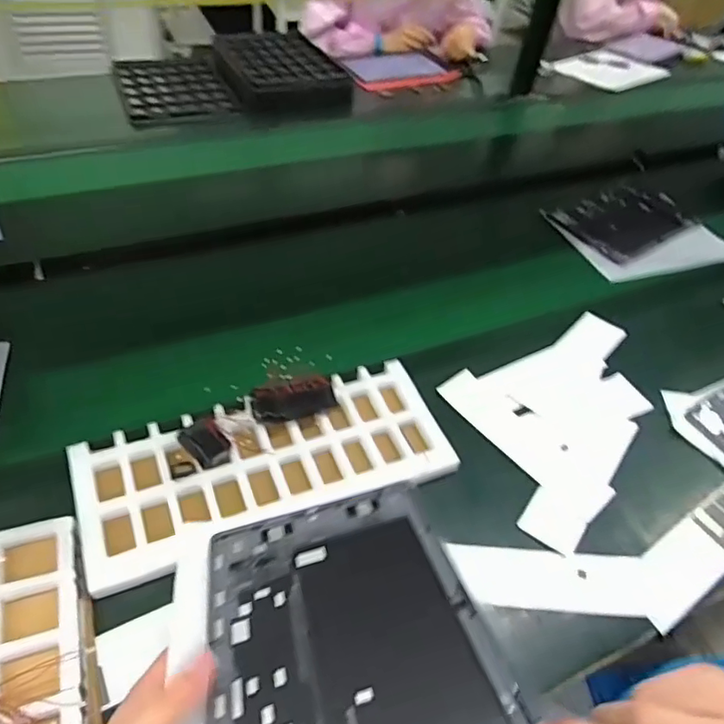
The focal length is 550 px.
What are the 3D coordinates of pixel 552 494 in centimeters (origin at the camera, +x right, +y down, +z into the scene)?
(20.3, 14.4, 59.1)

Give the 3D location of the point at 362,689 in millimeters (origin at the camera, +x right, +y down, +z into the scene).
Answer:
(-1, 183, 297)

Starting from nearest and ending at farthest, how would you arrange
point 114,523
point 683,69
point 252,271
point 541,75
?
point 114,523
point 252,271
point 541,75
point 683,69

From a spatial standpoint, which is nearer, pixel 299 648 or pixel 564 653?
pixel 299 648

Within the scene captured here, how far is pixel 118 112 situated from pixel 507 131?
34.66 inches

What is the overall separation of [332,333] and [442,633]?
0.506 m

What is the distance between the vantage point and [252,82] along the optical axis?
3.635ft

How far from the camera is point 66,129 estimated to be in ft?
3.293

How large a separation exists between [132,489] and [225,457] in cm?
9.3

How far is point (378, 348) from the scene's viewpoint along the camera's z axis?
30.27 inches

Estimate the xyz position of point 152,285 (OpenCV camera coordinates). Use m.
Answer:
(-0.291, -0.104, 0.743)

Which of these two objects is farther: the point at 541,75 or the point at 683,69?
the point at 683,69

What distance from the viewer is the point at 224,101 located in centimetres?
115.4

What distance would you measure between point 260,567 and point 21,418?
0.440 meters

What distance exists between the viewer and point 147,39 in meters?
2.256

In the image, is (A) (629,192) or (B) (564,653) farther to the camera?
(A) (629,192)

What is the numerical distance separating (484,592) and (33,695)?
14.99 inches

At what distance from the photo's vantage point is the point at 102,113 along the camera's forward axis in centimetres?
104.4

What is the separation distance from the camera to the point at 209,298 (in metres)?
0.767

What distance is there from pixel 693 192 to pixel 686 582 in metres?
1.022

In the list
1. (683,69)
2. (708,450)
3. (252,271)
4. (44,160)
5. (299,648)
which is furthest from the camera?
(683,69)

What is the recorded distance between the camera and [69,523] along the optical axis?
470 millimetres

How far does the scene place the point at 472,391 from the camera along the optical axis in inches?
26.44
